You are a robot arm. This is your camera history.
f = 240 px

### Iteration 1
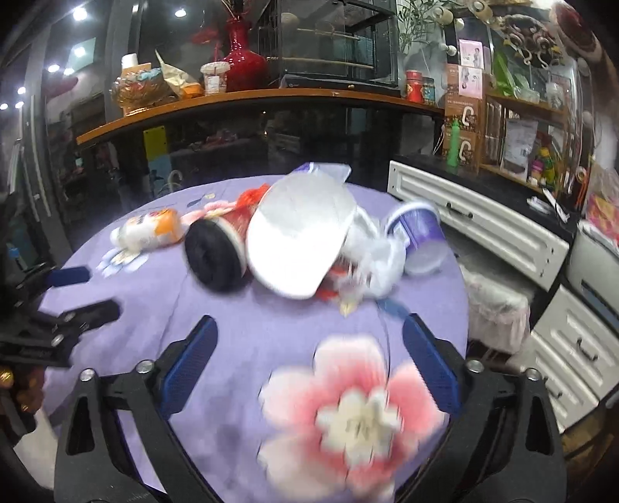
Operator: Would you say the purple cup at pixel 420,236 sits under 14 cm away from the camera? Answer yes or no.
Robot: No.
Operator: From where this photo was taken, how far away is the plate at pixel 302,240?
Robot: Somewhere near 24.3 cm.
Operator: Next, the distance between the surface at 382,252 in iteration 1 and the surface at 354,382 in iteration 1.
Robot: Straight line: 13.5 cm.

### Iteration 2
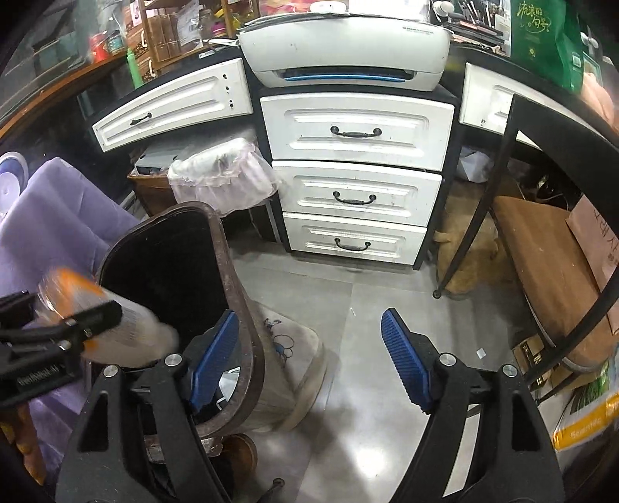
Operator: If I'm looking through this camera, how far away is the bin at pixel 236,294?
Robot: Roughly 20.1 cm from the viewpoint.
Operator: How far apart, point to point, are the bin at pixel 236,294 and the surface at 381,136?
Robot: Close to 45.0 cm.
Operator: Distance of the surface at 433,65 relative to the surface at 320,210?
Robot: roughly 47.9 cm

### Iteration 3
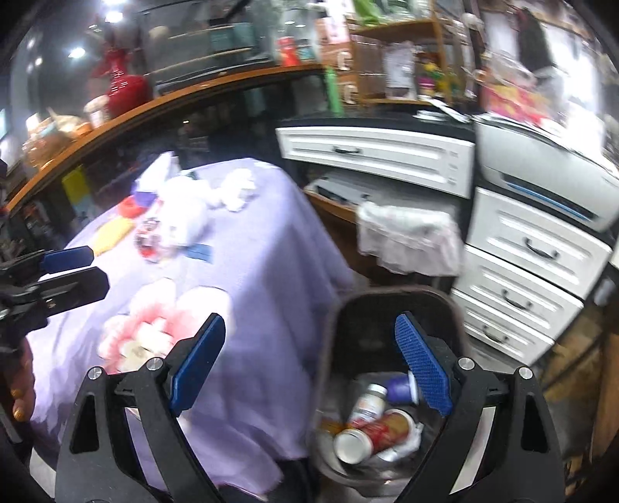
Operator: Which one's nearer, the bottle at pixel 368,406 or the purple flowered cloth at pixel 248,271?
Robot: The nearer one is the purple flowered cloth.

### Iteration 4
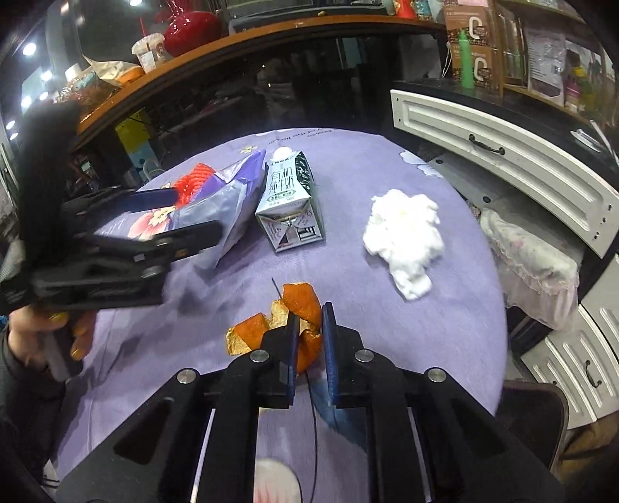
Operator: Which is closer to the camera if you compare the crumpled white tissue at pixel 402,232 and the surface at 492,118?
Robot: The crumpled white tissue at pixel 402,232, it seems.
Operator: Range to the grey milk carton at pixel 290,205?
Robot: Close to 17.7 cm.
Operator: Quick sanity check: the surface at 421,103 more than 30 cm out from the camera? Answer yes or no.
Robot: Yes.

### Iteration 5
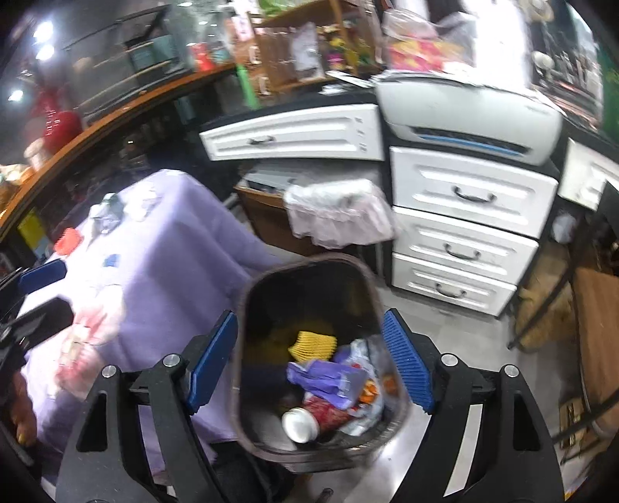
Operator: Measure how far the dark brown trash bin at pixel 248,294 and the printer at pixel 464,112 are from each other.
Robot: ~51.4 cm
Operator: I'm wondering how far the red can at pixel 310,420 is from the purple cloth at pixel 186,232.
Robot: Around 33.8 cm.
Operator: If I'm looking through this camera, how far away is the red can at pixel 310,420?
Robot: About 30.7 cm from the camera.
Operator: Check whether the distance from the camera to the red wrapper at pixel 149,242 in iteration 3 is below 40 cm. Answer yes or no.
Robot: Yes.
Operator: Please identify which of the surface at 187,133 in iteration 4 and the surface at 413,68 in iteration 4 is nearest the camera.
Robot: Going with the surface at 413,68 in iteration 4.
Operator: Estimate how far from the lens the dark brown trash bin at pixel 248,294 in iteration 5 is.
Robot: I'd say 37.0 cm.
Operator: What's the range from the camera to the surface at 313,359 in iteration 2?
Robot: It's roughly 44.5 cm from the lens.
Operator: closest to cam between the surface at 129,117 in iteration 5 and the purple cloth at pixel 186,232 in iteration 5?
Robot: It looks like the purple cloth at pixel 186,232 in iteration 5 is nearer.
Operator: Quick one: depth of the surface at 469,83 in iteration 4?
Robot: 46.5 cm, roughly.
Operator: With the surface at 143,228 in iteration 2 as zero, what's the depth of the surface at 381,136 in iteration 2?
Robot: The surface at 381,136 in iteration 2 sits 17.4 cm further back.
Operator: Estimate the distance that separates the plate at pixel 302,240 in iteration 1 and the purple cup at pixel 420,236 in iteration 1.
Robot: That's roughly 13.7 cm.
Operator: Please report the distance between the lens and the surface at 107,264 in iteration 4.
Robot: 8.5 cm.
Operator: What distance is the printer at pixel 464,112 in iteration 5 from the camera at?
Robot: Looks like 32.2 cm.
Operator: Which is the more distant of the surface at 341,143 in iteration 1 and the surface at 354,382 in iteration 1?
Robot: Looks like the surface at 341,143 in iteration 1.
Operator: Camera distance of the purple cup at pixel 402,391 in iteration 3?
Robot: It's about 37.9 cm away.
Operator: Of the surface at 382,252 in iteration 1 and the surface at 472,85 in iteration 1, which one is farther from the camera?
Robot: the surface at 472,85 in iteration 1
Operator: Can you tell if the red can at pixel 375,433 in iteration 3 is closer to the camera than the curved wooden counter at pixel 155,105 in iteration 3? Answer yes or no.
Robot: Yes.
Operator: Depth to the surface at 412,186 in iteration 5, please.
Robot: Somewhere near 55.1 cm.
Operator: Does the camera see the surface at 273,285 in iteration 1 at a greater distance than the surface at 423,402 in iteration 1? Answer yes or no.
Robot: Yes.
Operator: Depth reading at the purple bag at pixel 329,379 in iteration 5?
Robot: The camera is 37.1 cm from the purple bag at pixel 329,379 in iteration 5.
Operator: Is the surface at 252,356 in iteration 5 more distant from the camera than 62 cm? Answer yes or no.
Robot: No.
